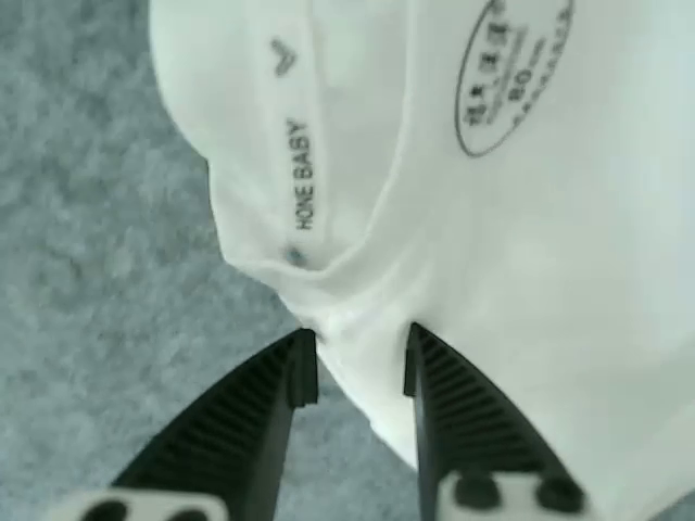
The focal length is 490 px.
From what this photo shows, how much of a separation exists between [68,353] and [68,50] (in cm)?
8.2

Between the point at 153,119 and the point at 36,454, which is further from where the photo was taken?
the point at 36,454

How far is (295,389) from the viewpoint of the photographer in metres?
0.117

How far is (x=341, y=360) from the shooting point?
0.434ft

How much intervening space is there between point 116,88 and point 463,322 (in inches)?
4.04

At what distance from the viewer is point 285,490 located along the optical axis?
173mm

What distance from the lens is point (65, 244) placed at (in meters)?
0.126

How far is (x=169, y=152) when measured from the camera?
117 millimetres

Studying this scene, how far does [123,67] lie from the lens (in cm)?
10.8

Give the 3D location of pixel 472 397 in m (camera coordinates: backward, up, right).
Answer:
(-0.099, -0.027, 0.026)

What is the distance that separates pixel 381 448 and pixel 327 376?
39mm

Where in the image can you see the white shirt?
[521,271]

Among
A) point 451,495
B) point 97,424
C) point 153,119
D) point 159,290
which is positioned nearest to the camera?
point 451,495

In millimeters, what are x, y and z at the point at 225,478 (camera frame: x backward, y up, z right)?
(-83, -37, -20)

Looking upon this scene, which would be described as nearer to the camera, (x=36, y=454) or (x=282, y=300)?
(x=282, y=300)

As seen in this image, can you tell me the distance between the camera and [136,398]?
15.0cm

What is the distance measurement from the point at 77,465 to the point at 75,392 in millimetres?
32

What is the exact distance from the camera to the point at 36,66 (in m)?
0.107
